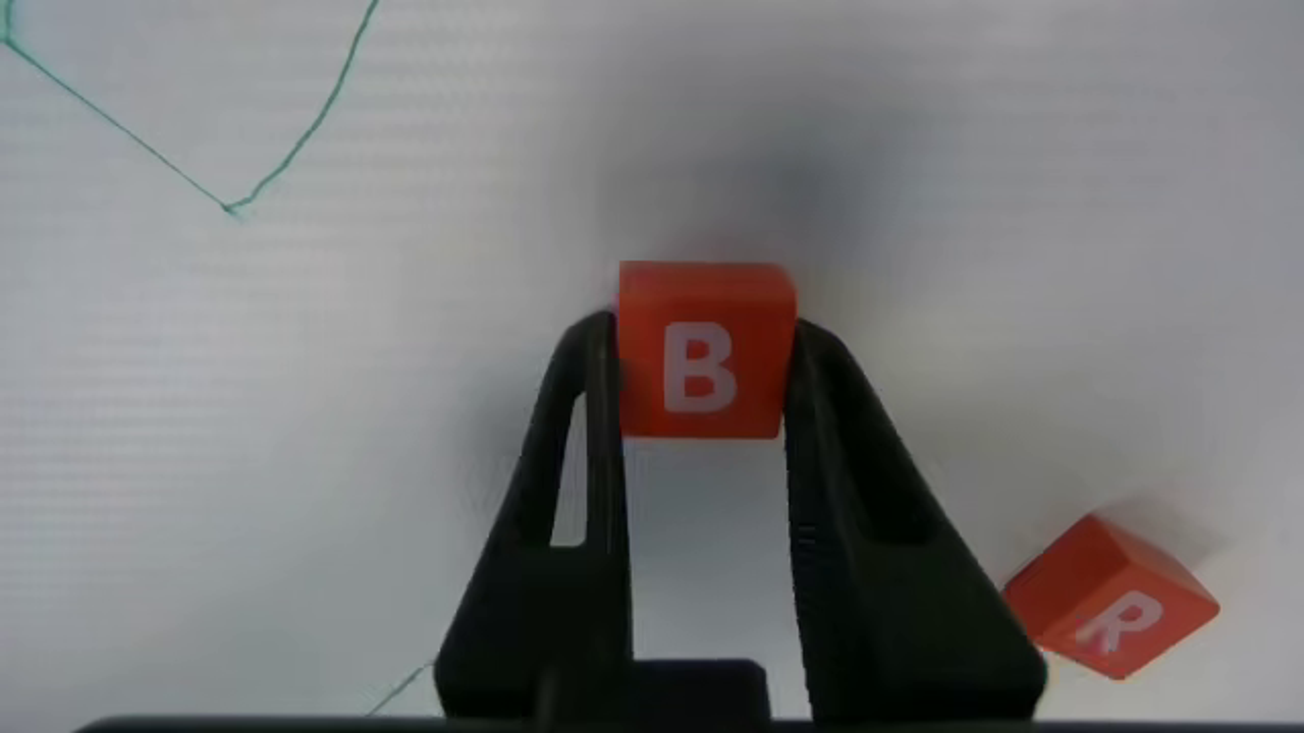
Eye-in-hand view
How wide does the hand have to open to take the block @ (703, 314)? (in millimeters) Answer in JSON. Answer: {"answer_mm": 29}
